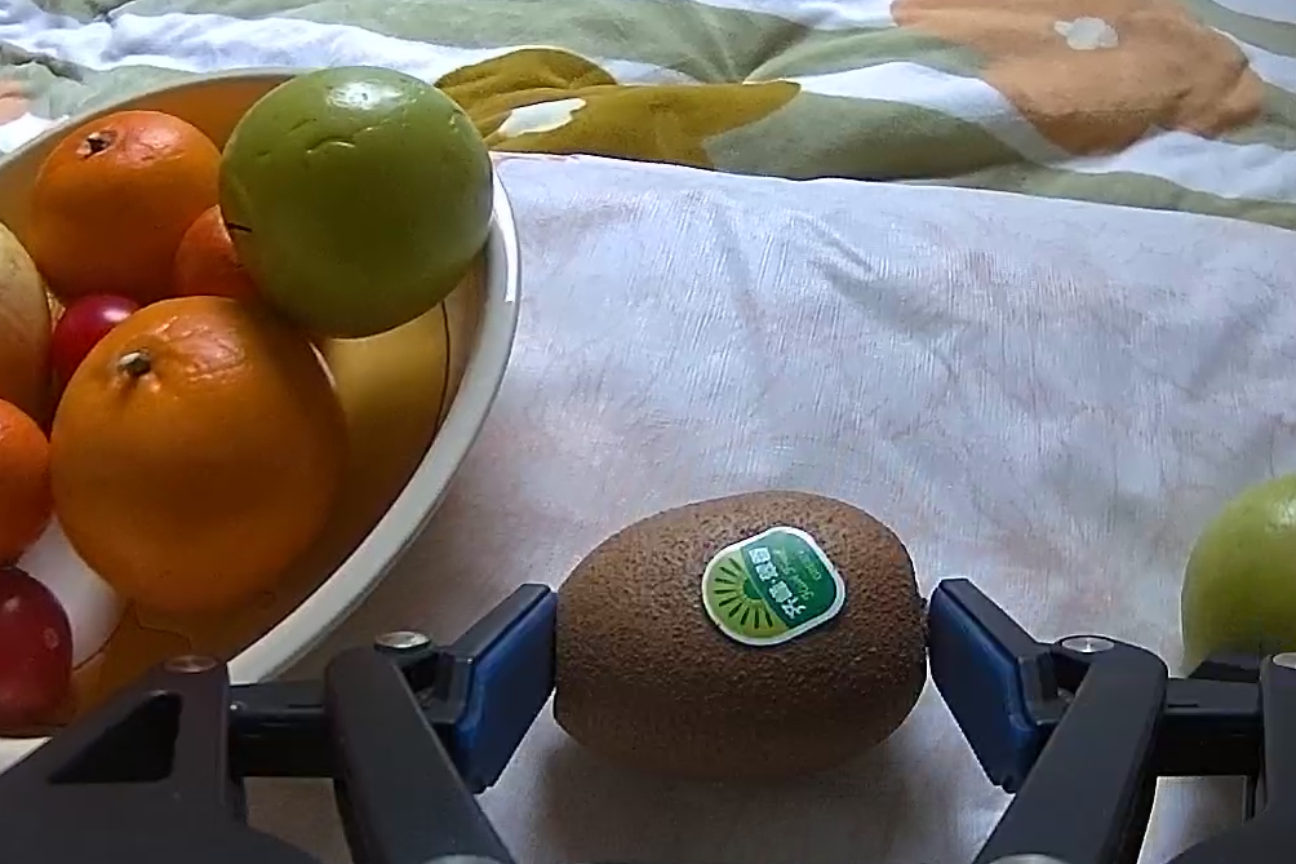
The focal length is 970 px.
> If the green fruit at pixel x=353, y=177 is struck on the side facing away from the kiwi, which way does it get knocked from the camera's view, right or left?
Right
> After img = np.flipud(img), which side of the kiwi is the green fruit at pixel x=353, y=177 on, left or right?
Left
